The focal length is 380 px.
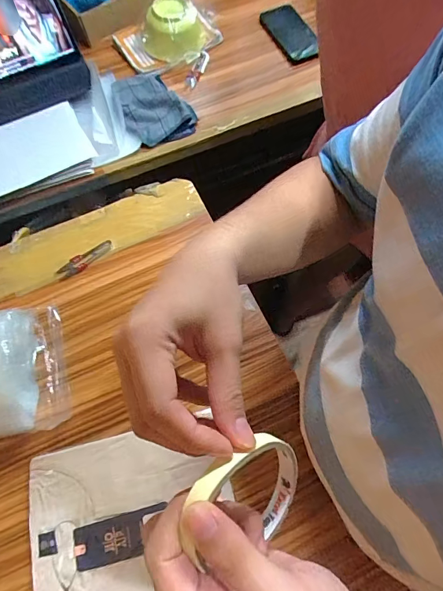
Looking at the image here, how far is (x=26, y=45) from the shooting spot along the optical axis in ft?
2.472

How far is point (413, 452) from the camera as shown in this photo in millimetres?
268

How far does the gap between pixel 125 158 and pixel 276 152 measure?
0.315 meters

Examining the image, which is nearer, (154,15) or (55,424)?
(55,424)

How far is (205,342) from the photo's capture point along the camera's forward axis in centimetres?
23.1

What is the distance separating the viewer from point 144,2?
83.3cm

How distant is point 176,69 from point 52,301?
55.4cm

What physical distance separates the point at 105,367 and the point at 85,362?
0.109 feet

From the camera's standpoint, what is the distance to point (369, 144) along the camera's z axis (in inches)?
12.81

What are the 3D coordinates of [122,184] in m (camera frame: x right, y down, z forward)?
(-0.195, -0.217, 0.751)

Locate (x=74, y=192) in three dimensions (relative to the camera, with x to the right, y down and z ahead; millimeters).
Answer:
(-278, -194, 724)

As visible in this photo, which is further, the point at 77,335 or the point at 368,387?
the point at 77,335

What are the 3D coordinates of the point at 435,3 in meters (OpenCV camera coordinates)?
(0.209, -0.284, 0.373)

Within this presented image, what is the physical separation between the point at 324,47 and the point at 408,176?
34.6cm

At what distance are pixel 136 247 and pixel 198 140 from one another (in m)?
0.259

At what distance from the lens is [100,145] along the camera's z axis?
69.1 cm

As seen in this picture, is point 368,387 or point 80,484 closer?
point 368,387

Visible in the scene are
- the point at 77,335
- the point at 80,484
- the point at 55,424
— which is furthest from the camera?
the point at 77,335

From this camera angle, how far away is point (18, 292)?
625 mm

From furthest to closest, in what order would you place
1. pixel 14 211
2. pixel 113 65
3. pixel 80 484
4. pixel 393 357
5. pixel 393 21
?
pixel 113 65
pixel 14 211
pixel 80 484
pixel 393 21
pixel 393 357

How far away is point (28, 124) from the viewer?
738 mm

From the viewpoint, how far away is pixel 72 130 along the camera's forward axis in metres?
0.770

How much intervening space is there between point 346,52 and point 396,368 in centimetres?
39.9
